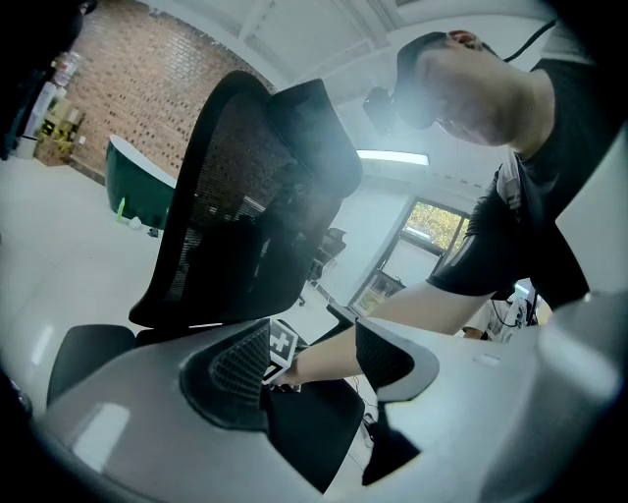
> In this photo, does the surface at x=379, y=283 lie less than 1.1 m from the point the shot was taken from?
No.
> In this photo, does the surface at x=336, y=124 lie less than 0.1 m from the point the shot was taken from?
No.
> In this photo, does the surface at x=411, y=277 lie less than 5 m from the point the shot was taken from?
Yes.
